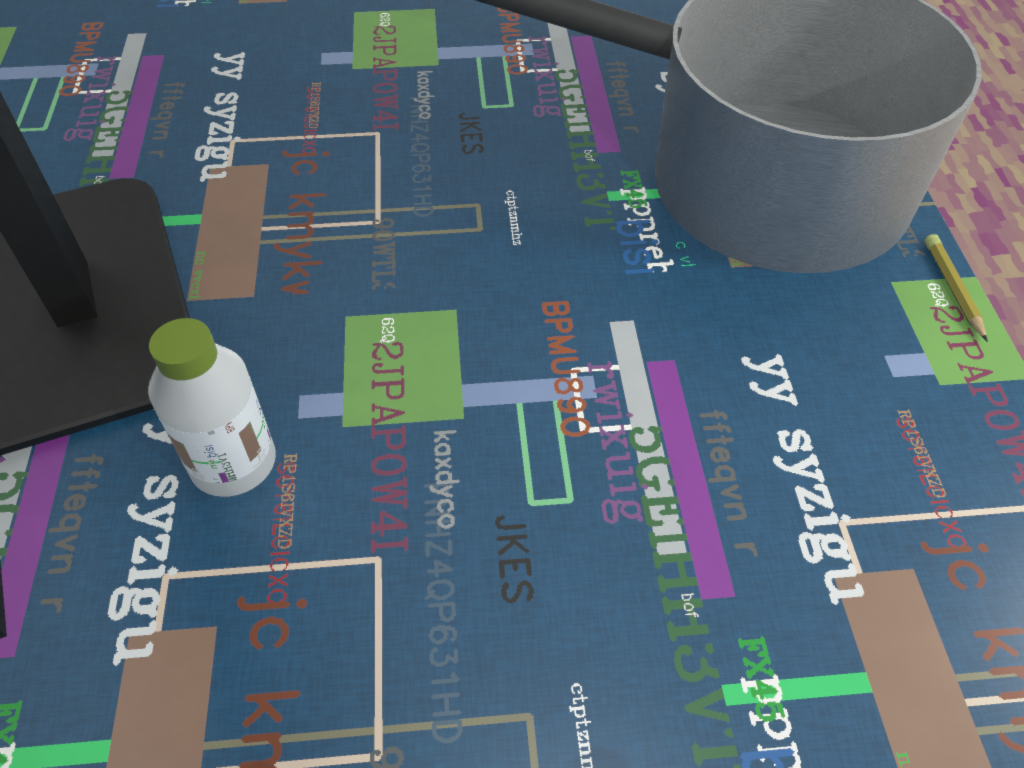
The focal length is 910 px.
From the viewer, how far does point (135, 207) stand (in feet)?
2.151

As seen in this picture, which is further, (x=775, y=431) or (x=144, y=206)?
(x=144, y=206)

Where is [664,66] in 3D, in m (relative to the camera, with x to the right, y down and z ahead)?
(0.132, -0.275, 0.784)

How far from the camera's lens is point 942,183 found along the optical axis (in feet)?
6.704

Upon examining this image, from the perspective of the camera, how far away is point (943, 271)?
62.7 centimetres

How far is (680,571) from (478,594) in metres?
0.111

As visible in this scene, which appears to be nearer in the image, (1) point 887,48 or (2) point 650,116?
(1) point 887,48

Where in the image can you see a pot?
[801,85]

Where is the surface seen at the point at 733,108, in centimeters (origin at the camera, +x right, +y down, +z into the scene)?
(13.7, -17.0, 55.9)

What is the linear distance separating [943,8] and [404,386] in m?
2.514

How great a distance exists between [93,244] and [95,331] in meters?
0.083

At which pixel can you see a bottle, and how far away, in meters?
[209,409], 0.462 meters

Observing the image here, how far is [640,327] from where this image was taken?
1.974 ft

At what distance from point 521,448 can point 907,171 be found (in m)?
0.300

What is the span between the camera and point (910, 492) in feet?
1.725

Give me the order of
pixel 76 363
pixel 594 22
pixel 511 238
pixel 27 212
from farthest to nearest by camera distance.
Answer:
pixel 511 238 → pixel 594 22 → pixel 76 363 → pixel 27 212

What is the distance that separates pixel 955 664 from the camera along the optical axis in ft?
1.522

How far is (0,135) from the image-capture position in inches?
18.81

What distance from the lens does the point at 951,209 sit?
1.991 meters
